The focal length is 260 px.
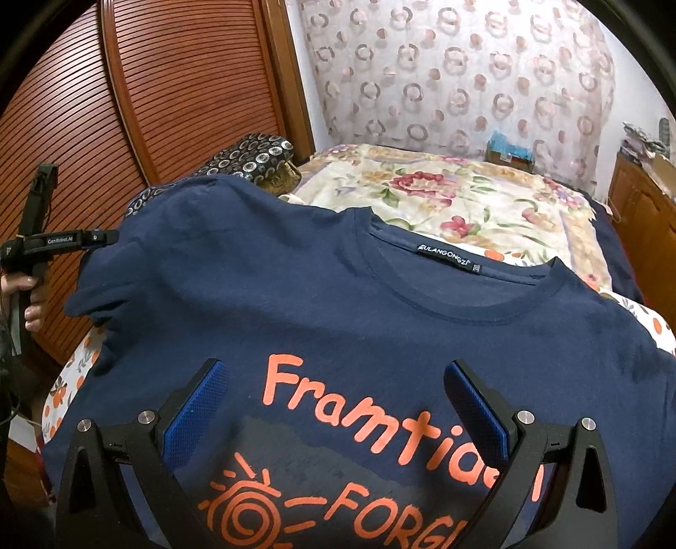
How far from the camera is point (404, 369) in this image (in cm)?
15.1

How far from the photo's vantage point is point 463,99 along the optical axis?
1.219 m

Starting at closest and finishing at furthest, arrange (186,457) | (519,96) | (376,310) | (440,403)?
(186,457) → (440,403) → (376,310) → (519,96)

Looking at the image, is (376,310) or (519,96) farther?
(519,96)

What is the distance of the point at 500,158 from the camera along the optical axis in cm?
119.5

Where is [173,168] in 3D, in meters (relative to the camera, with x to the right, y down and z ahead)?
(-0.571, -0.421, 0.726)

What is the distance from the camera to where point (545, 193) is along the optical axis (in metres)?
0.755

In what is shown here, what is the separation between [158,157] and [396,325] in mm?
925

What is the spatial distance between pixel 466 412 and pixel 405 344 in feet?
0.257

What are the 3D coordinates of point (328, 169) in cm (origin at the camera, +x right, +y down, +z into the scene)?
(-3.8, -47.5, 98.1)

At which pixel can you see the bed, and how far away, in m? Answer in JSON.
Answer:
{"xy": [486, 202], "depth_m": 0.739}

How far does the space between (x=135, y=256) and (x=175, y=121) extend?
2.511ft

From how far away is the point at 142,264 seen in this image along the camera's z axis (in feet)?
0.760

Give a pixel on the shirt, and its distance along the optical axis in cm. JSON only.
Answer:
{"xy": [295, 304], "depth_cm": 19.9}

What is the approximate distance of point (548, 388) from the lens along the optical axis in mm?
117

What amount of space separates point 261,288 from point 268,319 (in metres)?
0.036

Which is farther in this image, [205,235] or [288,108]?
[288,108]

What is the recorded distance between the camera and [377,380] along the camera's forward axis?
0.150m

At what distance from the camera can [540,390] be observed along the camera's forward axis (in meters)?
0.119
